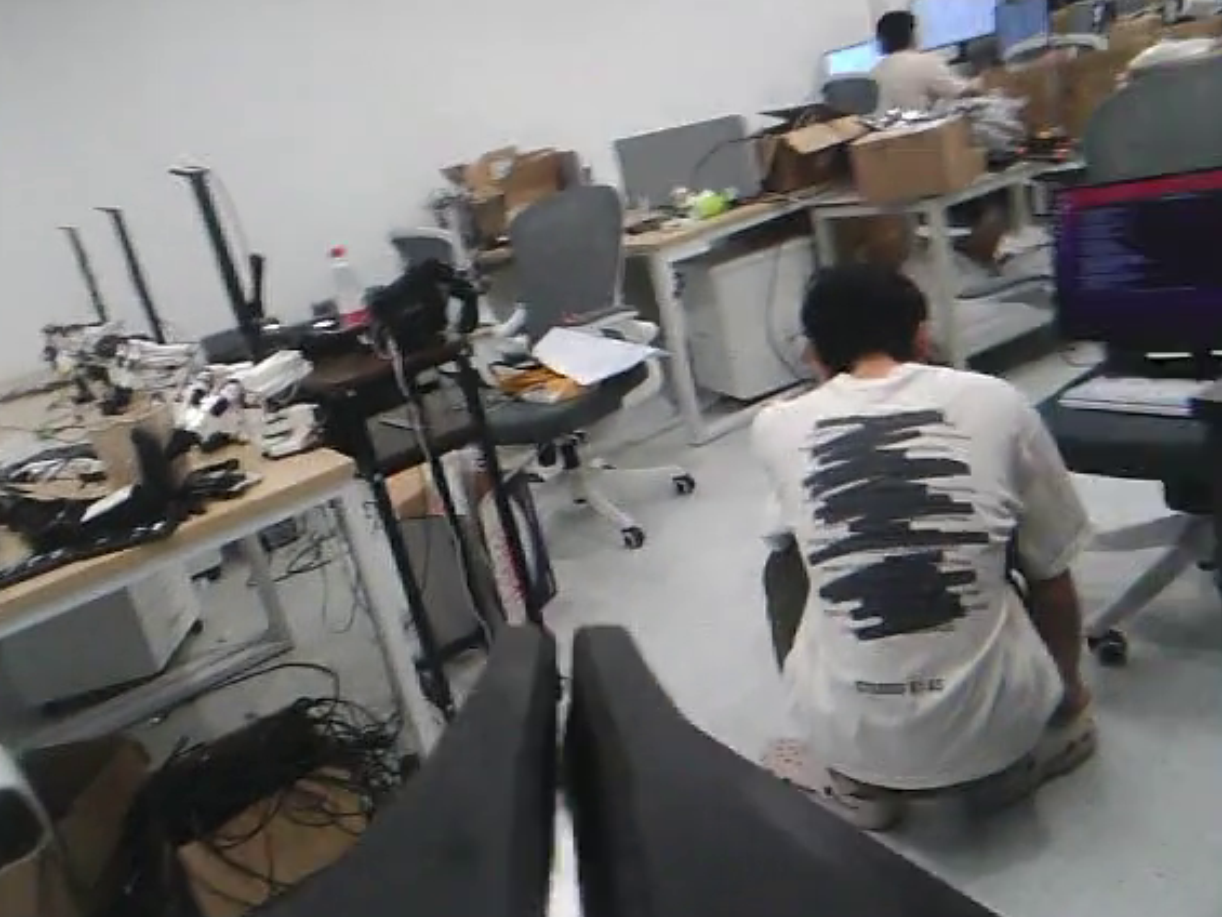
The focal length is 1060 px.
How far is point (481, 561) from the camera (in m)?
2.58
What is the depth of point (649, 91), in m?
4.81
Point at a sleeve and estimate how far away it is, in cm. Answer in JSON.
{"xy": [1054, 520], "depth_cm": 150.6}
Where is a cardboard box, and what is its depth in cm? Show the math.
Location: (924, 161)
Endpoints: (911, 125), (925, 195)
Apparent span = √((925 − 911)² + (195 − 125)²) = 71 px
Real span ≈ 21.9 cm
Depth = focal length × real span ÷ apparent span = 1060 × 21.9 ÷ 71 = 327.0 cm
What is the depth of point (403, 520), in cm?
249.1
